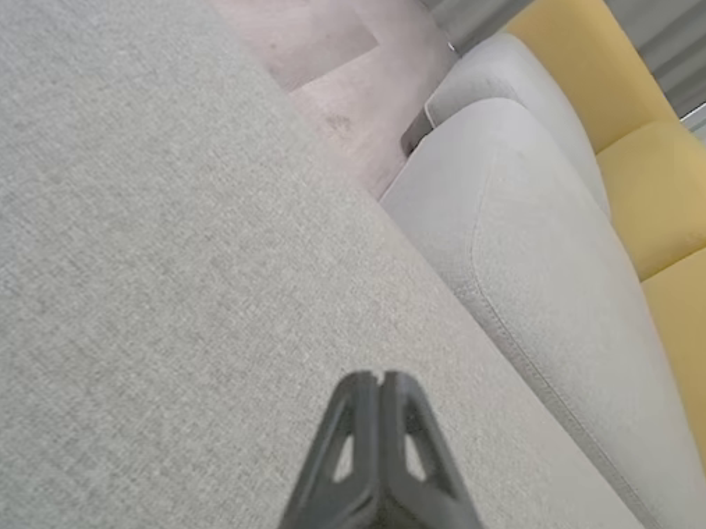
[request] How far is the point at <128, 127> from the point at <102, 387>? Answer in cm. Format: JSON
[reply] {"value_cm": 11.1}
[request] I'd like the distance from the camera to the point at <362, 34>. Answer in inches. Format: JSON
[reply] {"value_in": 86.0}
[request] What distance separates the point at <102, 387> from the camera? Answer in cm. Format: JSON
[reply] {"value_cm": 16.8}
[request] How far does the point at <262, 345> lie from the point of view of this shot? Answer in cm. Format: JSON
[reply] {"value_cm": 22.5}
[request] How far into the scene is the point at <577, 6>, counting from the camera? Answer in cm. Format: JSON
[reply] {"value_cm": 260.1}
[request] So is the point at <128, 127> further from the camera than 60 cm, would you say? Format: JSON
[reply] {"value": false}
